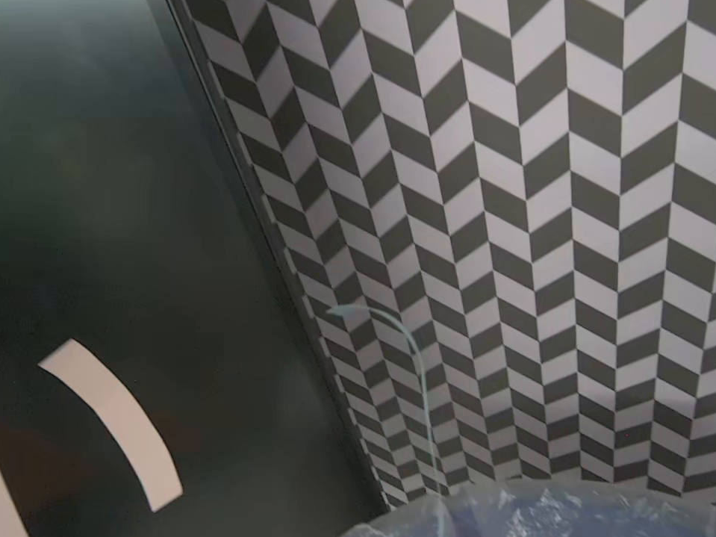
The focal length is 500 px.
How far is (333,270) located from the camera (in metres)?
0.377

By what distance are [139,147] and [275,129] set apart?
0.515 feet

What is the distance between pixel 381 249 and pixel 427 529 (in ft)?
0.606

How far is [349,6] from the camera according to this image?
266 millimetres

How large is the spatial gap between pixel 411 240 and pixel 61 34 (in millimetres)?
219

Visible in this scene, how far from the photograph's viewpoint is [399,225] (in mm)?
332

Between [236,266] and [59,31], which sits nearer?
[59,31]

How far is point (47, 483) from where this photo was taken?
9.17 inches

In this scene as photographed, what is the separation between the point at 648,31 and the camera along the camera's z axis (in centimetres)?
22.1

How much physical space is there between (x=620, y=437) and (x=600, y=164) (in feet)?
0.692

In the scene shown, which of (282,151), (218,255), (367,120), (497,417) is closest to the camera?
(218,255)

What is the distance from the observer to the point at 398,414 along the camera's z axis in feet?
1.467

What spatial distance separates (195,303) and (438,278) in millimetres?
189

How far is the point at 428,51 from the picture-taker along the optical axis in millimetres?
262

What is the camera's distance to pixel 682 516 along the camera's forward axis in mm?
174

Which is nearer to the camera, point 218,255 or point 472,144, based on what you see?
point 218,255

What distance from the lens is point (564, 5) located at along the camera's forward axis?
228 millimetres

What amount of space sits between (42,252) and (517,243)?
243 millimetres

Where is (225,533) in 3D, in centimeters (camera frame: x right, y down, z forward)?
(-6.4, 12.4, 24.8)

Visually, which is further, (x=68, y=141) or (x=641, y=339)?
(x=641, y=339)

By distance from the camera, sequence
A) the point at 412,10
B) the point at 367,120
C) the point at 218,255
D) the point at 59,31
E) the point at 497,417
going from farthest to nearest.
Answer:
the point at 497,417
the point at 367,120
the point at 412,10
the point at 218,255
the point at 59,31

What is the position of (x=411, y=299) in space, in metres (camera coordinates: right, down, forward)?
(0.042, 0.023, 0.364)

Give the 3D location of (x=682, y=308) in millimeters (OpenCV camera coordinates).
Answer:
(196, 23, 287)
